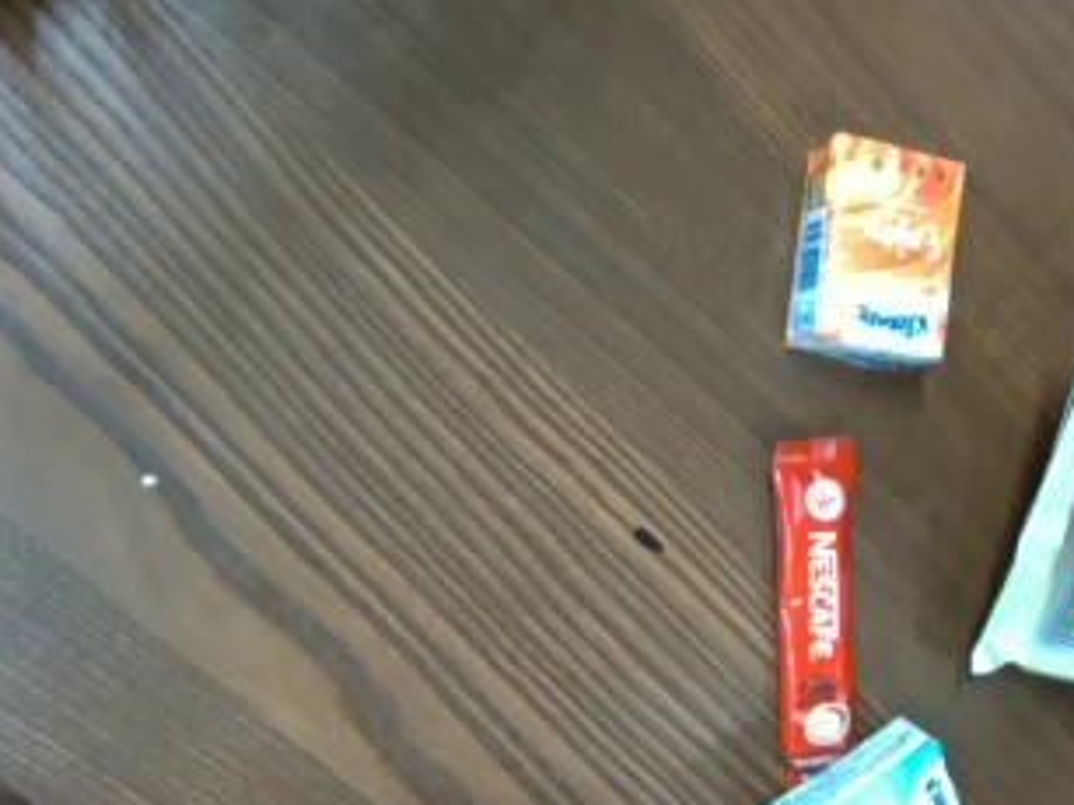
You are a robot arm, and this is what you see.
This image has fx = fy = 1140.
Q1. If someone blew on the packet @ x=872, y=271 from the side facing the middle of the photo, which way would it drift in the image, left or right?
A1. right

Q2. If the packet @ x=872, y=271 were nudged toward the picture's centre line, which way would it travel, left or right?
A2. left

